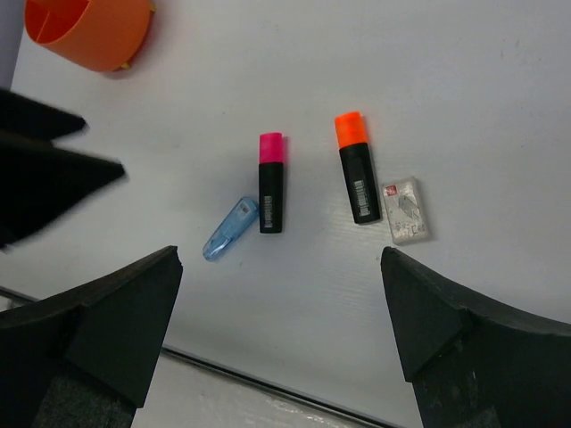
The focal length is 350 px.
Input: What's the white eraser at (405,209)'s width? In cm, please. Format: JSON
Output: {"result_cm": 2.9}
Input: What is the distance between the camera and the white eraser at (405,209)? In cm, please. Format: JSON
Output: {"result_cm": 29.5}
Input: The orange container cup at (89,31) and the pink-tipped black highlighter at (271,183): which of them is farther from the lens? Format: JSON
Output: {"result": "orange container cup"}
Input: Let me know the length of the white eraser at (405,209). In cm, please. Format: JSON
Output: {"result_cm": 5.2}
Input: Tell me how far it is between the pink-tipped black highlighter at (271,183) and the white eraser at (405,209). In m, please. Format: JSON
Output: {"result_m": 0.135}
